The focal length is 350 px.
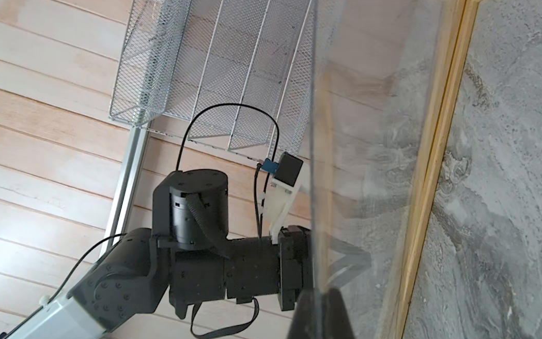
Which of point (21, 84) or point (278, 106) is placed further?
point (21, 84)

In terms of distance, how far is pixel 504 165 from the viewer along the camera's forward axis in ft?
0.806

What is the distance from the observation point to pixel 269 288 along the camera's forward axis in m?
0.390

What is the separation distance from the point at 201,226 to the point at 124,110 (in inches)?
12.45

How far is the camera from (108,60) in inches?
27.47

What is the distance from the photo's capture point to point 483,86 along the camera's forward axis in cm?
29.2

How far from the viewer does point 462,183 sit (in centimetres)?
29.7

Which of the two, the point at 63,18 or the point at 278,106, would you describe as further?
the point at 63,18

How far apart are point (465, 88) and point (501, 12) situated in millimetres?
75

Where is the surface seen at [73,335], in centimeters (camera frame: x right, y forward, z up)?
(-19.4, 40.9, -15.1)

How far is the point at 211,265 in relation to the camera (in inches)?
14.99

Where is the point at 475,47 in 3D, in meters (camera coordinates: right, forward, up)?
(0.209, 0.318, 0.117)

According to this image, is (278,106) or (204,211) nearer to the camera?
(204,211)

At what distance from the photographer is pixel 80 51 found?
0.698 m

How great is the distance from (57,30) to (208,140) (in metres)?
0.382

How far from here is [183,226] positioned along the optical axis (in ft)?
1.189

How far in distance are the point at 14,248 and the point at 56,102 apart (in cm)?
30.5
